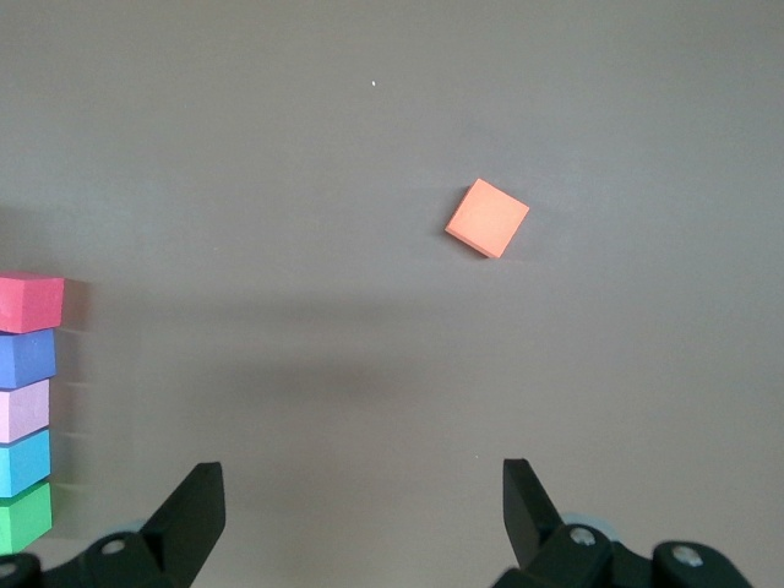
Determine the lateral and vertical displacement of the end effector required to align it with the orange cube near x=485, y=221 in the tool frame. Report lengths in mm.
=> 107mm to the right; 98mm up.
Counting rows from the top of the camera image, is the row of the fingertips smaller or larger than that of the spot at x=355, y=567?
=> Smaller.
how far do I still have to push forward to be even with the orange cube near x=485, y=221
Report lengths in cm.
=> About 33.4cm.
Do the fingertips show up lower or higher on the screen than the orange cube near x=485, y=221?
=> Lower.
